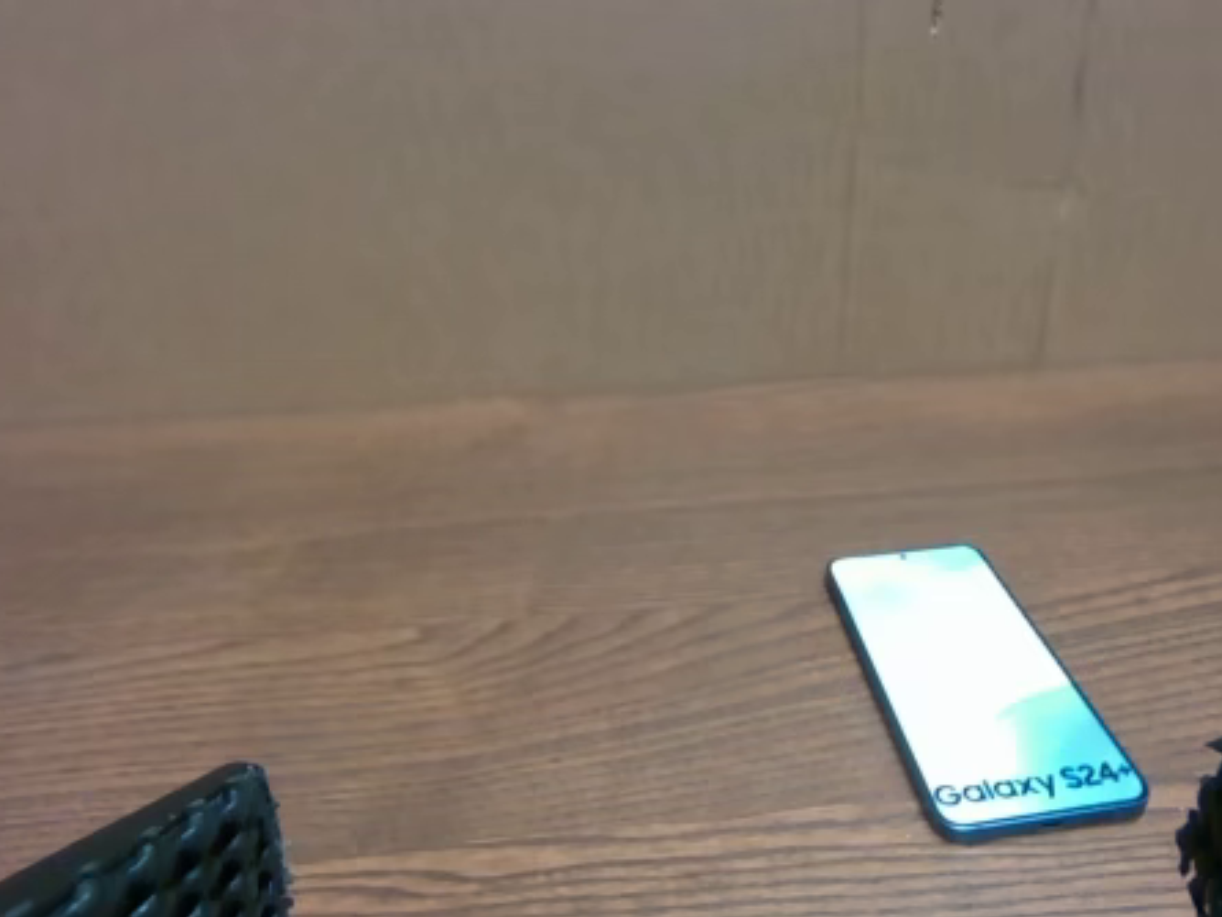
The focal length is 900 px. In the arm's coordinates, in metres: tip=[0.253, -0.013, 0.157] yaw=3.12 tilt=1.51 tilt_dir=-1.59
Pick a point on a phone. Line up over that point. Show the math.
Phone: at (1017, 759)
Where the gripper would land: below the image
Offset right in the image ≈ 0.108 m
Offset up in the image ≈ 0.160 m
Image right, in the arm's axes = (cos(yaw), sin(yaw)) = (cos(3.12), sin(3.12)) = (-1.000, 0.022)
Image up, in the arm's axes = (-sin(yaw), cos(yaw)) = (-0.022, -1.000)
Move = offset right · image right + offset up · image up = 0.108 · (-1.000, 0.022) + 0.160 · (-0.022, -1.000) = (-0.112, -0.158) m
Target = tip + move = (0.253, -0.013) + (-0.112, -0.158) = (0.141, -0.171) m
Distance to move = √((-0.112)² + (-0.158)²) = 0.194 m
Lined up already (within 0.02 m)? 0.194 ≥ 0.02, so no
